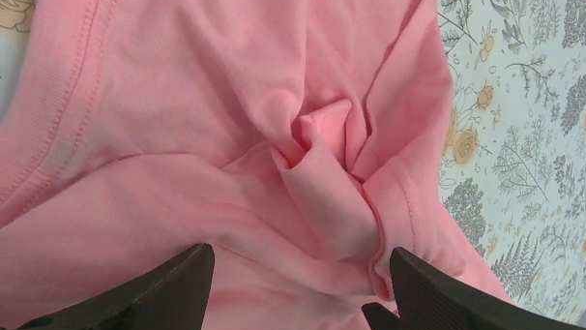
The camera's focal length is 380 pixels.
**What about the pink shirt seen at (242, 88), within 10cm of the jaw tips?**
yes

